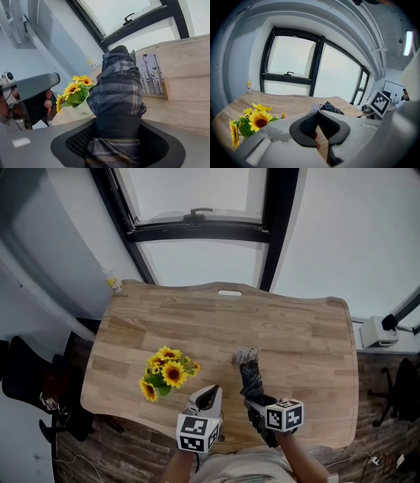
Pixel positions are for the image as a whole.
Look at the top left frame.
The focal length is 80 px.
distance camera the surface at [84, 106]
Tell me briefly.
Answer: Looks like 13.7 inches.
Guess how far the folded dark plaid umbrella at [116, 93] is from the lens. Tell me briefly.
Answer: I'd estimate 3.6 inches.
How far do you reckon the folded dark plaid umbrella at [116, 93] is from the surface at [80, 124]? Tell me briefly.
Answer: About 2.1 inches apart.
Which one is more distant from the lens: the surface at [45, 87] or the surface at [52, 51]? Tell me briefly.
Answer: It's the surface at [52, 51].
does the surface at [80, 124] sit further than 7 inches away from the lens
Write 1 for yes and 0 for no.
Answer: 0
